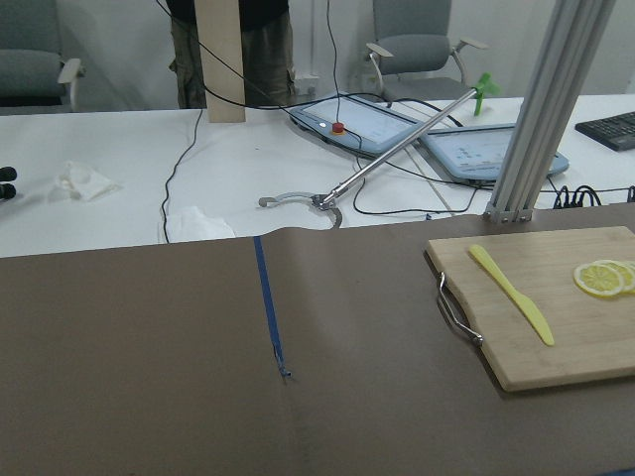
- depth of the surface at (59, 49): 188 cm.
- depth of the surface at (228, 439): 43 cm.
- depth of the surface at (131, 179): 95 cm.
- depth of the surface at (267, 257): 63 cm.
